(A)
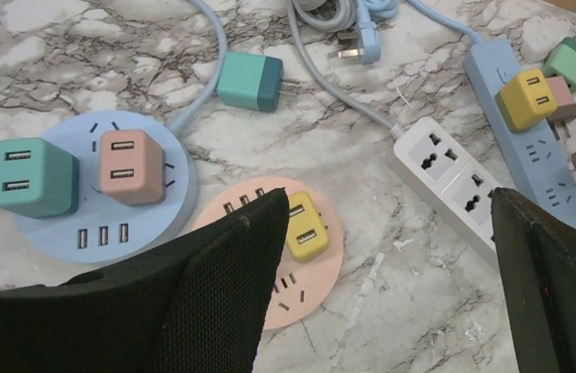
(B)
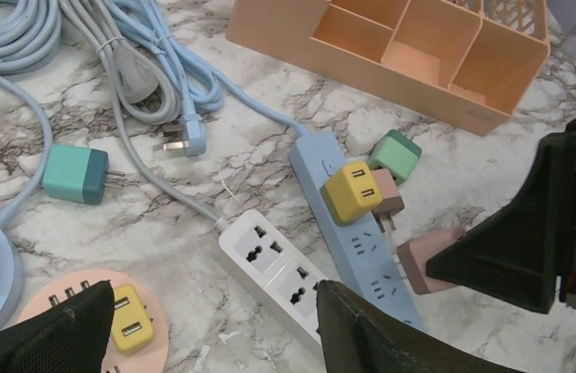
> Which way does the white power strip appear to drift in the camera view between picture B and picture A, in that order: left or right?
right
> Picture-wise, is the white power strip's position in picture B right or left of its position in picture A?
left
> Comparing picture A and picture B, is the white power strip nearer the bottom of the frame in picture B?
yes
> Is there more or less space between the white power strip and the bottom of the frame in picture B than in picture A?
less
